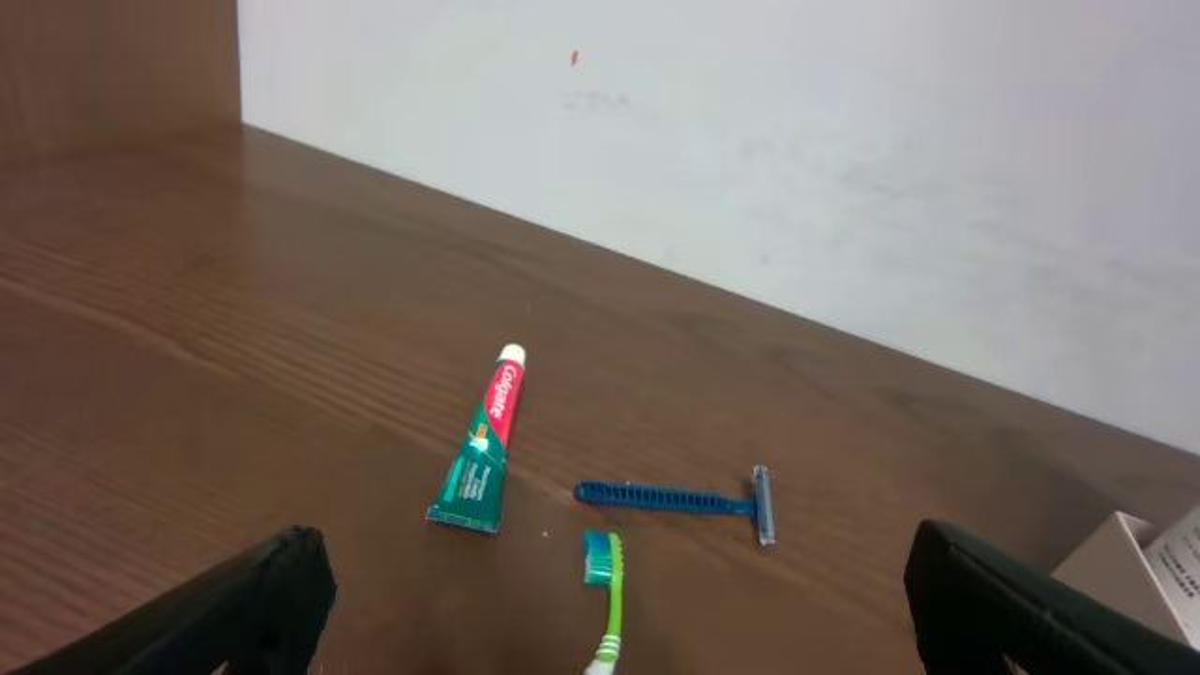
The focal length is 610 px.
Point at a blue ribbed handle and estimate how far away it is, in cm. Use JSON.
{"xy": [597, 494], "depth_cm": 33.1}
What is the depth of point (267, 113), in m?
0.656
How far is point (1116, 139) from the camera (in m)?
0.482
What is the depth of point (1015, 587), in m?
0.071
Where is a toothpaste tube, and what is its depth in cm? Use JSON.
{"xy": [464, 507], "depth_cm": 29.6}
